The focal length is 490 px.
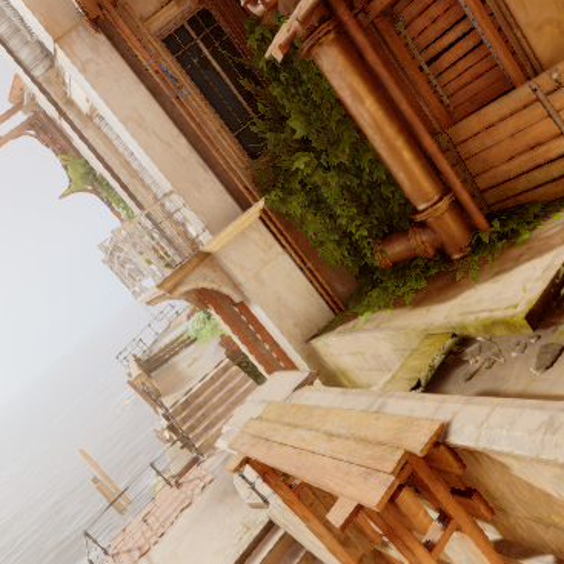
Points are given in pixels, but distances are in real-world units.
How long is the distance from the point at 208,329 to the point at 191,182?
15.1 metres

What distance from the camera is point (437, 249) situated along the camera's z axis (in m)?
7.58

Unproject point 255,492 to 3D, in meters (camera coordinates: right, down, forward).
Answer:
(-0.48, 3.96, 9.03)

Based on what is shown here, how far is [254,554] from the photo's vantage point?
8.80 meters

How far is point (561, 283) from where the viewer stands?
5.16 m

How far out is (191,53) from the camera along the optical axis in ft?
28.8

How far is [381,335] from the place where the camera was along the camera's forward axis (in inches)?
272

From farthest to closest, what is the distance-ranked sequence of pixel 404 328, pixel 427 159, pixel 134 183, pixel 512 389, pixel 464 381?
pixel 134 183 → pixel 427 159 → pixel 404 328 → pixel 464 381 → pixel 512 389

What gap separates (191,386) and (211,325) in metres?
6.78

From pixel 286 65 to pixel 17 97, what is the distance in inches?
776

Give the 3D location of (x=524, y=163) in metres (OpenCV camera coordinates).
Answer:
(3.31, -1.59, 6.69)

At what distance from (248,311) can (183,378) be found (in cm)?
1004

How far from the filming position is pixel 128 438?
5420 centimetres

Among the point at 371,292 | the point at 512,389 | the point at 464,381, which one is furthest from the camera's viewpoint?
the point at 371,292

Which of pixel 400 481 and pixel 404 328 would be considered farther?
pixel 404 328

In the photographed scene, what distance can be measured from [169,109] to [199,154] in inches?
33.1

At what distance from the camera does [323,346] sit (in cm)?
846

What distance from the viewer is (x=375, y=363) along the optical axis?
757cm

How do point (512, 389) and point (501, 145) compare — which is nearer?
point (512, 389)

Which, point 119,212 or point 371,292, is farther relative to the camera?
point 119,212

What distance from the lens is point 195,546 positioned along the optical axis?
33.1 feet

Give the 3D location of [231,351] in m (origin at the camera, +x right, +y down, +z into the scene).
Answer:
(-1.72, 2.41, 16.83)

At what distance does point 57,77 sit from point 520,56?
8.49 m
